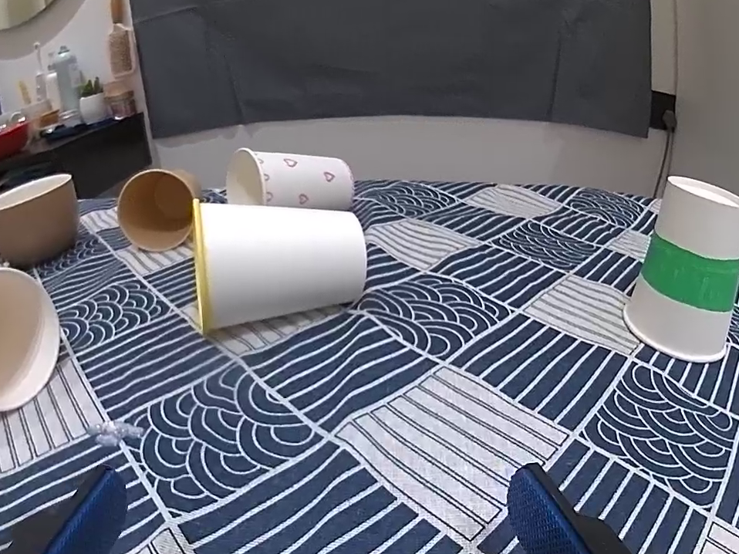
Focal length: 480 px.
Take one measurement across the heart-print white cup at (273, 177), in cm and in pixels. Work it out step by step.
True size ≈ 10.7 cm
Opposite edges: (227, 175), (353, 183)
Size in pixels = sqrt((353 - 227)^2 + (183 - 175)^2) = 126 px
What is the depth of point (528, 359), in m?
0.22
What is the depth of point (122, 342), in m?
0.27
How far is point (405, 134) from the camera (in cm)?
92.1
